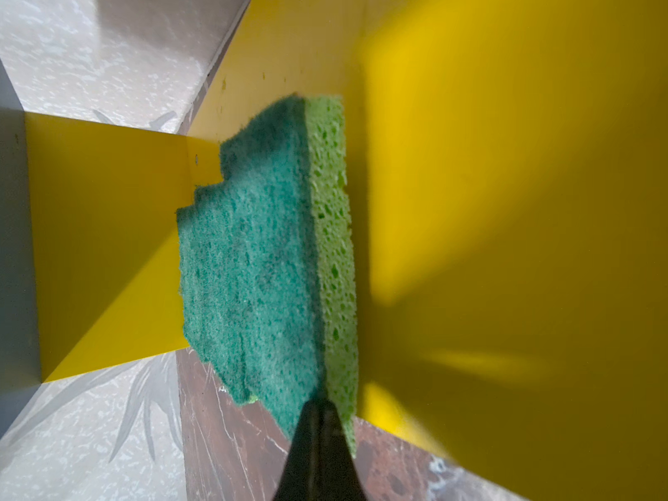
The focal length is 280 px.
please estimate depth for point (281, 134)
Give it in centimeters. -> approx. 9.8 cm
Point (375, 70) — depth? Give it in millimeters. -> approx. 93 mm
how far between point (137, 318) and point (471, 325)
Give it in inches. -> approx. 10.7 in
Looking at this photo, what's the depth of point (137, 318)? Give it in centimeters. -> approx. 24.2 cm
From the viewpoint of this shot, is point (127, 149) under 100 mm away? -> nope
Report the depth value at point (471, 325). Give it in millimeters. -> approx. 77 mm
